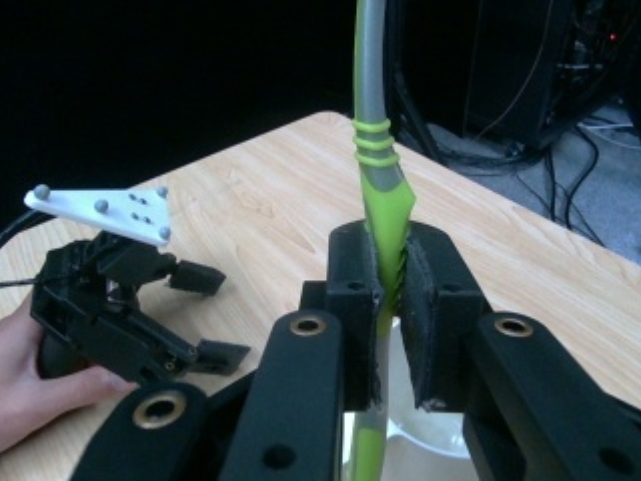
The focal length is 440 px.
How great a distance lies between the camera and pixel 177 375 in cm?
27.2

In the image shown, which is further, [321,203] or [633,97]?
[633,97]

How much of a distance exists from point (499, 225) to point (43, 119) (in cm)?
82.9

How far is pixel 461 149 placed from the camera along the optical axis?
178.6 cm

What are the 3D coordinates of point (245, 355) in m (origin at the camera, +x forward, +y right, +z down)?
(0.311, -0.053, 0.082)

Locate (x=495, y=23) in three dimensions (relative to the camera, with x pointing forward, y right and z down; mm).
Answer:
(1515, 626, -775)

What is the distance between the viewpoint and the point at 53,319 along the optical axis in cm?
26.4

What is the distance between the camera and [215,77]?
3.354 ft

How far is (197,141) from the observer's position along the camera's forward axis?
1.058 m

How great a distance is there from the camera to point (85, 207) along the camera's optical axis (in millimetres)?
235

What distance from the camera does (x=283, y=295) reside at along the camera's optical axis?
372 mm

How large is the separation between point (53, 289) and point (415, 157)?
40.7 centimetres

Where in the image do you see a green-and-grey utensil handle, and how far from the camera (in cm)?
(379, 189), 9.5 cm

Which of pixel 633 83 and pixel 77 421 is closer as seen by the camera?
pixel 77 421

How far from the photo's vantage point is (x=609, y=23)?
1696 mm

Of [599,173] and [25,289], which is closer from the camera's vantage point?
[25,289]

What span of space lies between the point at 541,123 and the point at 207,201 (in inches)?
60.24
